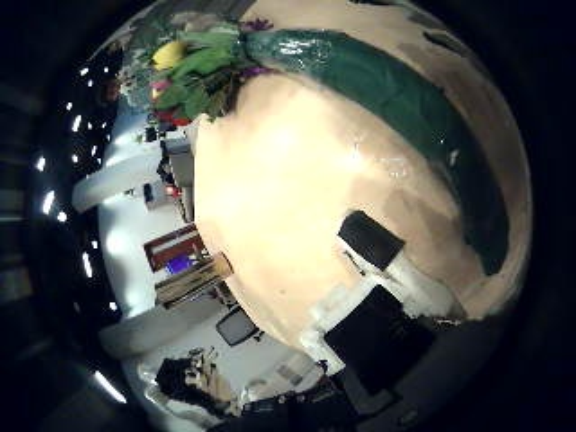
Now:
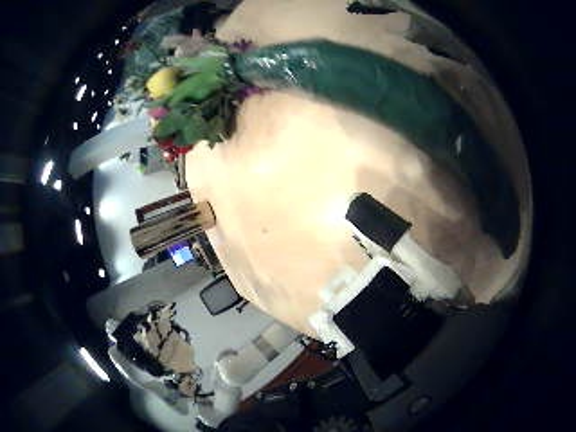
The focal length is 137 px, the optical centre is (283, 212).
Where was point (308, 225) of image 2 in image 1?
[318, 296]
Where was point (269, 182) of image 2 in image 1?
[283, 262]
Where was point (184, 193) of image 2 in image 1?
[191, 225]
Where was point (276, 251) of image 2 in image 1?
[293, 305]
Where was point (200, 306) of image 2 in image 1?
[218, 338]
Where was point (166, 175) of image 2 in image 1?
[171, 209]
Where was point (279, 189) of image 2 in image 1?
[293, 270]
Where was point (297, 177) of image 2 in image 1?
[306, 266]
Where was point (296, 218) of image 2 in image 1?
[307, 290]
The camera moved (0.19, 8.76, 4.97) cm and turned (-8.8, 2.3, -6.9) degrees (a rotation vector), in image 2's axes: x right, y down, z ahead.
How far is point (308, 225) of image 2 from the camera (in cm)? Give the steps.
Match in image 1: (318, 296)
Lens distortion: too large to triangulate
Depth by eye ≈ 15.6 cm
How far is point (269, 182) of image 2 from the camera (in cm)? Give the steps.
Match in image 1: (283, 262)
Lens distortion: small
Corrected for the turn = (283, 262) rotated by (8.8, -2.3, 6.9) degrees = (273, 239)
Disparity in y = 239 - 182 = 57 px
Pixels from centre = 239 - 212 = 27 px
Depth = (focal length · move down - pixels from centre · move ahead) / disparity = (137 · 8.76 - 27 · 4.97) / 57 = (1200.12 - 134.19) / 57 = 1065.93 / 57 = 18.7 cm
